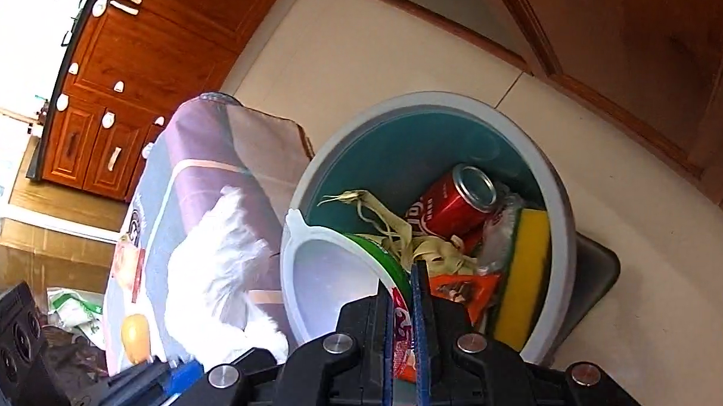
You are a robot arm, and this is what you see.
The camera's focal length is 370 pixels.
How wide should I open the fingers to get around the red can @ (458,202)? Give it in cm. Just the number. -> 8
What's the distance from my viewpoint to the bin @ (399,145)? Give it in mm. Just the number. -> 312
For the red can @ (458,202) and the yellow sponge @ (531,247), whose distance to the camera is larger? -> red can
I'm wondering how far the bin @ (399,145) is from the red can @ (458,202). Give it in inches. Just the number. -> 3
